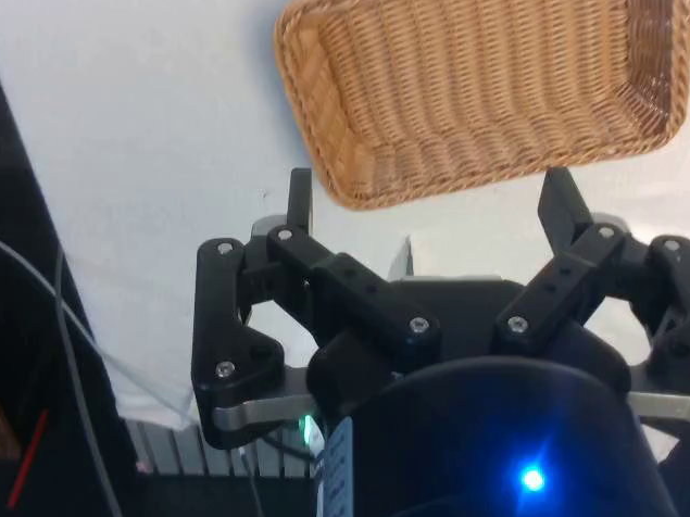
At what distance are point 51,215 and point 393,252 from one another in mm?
359

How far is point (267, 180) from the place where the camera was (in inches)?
25.69

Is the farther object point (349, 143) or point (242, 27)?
point (349, 143)

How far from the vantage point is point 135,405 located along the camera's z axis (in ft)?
3.027

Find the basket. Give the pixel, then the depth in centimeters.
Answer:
(463,90), 56.5 centimeters

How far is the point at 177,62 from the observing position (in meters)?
0.569

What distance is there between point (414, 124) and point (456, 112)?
0.038 m

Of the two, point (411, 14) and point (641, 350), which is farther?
point (641, 350)

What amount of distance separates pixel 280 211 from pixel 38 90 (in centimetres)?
24.3

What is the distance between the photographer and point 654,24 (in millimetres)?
499

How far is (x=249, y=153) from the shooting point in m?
0.631

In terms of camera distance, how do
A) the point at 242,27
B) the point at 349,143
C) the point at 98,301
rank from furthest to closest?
the point at 98,301 > the point at 349,143 > the point at 242,27

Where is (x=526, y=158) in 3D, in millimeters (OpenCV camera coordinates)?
(155, -86, 569)

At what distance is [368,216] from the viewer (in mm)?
675

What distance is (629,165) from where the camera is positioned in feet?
2.046

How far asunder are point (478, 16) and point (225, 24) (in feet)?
0.665

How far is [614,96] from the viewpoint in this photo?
0.565 m

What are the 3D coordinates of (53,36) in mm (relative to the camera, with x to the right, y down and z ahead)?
(-241, -184, 556)
